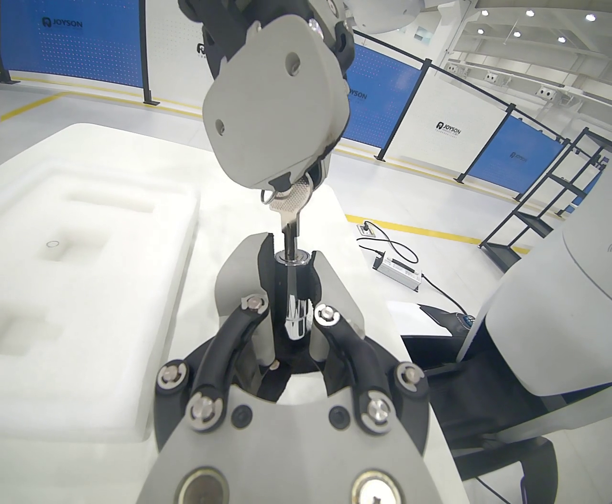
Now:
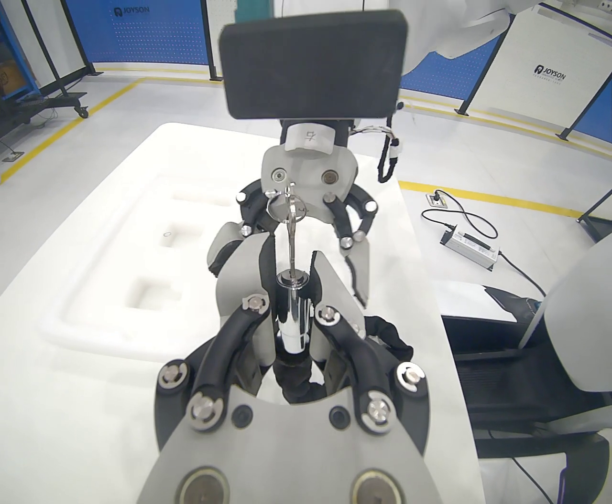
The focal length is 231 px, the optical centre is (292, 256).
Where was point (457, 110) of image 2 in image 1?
[376, 157]
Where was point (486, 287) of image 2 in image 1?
[420, 305]
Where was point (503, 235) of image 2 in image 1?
[422, 260]
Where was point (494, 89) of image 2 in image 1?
[404, 140]
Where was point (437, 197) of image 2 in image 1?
[366, 228]
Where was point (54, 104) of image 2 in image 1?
out of view
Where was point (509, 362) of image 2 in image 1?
[452, 376]
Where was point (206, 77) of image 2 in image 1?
[139, 99]
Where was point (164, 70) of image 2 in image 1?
[92, 87]
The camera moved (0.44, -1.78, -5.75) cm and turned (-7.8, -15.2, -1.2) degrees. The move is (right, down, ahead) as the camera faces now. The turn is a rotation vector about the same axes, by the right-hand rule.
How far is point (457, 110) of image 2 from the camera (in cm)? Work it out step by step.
Match in image 1: (376, 157)
Lens distortion: too large to triangulate
Depth by eye ≈ 257.1 cm
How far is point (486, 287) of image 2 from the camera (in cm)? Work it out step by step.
Match in image 1: (420, 305)
Lens distortion: too large to triangulate
Depth by eye ≈ 68.2 cm
